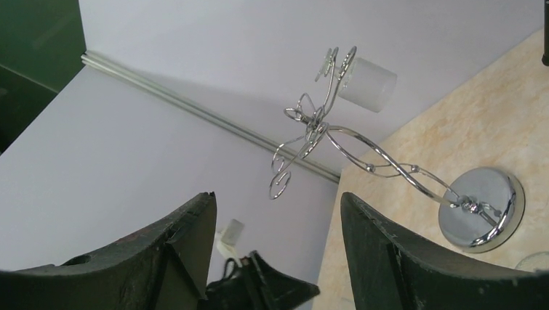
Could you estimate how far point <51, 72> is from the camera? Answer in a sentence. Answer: The distance between the lens and point <51, 72> is 156.0 centimeters.
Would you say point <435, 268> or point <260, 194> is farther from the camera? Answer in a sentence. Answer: Measured from the camera, the farther of point <435, 268> and point <260, 194> is point <260, 194>.
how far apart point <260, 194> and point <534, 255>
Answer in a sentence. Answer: The straight-line distance between point <260, 194> and point <534, 255> is 75.7 centimeters.
